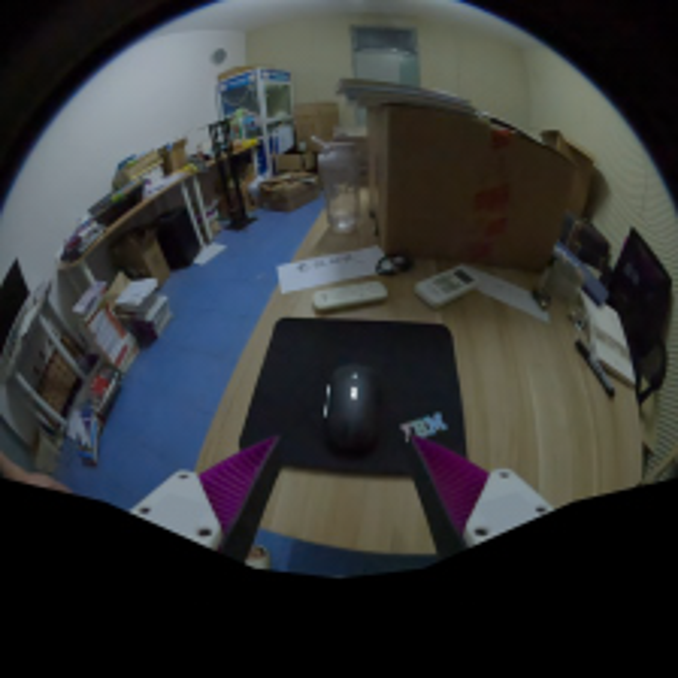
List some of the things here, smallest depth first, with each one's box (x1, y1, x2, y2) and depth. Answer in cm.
- black computer mouse: [324, 363, 381, 454], 26.7 cm
- black mouse pad: [239, 318, 466, 475], 33.5 cm
- large cardboard box: [369, 106, 575, 272], 36.9 cm
- white remote control: [312, 281, 387, 312], 41.6 cm
- white calculator: [415, 266, 478, 309], 42.0 cm
- white paper sheet: [466, 266, 551, 324], 44.2 cm
- clear glass jar: [315, 139, 360, 233], 44.8 cm
- white paper sheet: [278, 245, 384, 294], 49.7 cm
- white paper sheet: [115, 278, 157, 309], 122.8 cm
- large cardboard box: [109, 230, 170, 288], 147.6 cm
- large cardboard box: [294, 103, 339, 151], 228.6 cm
- large cardboard box: [260, 173, 321, 212], 229.6 cm
- large cardboard box: [275, 151, 318, 173], 263.0 cm

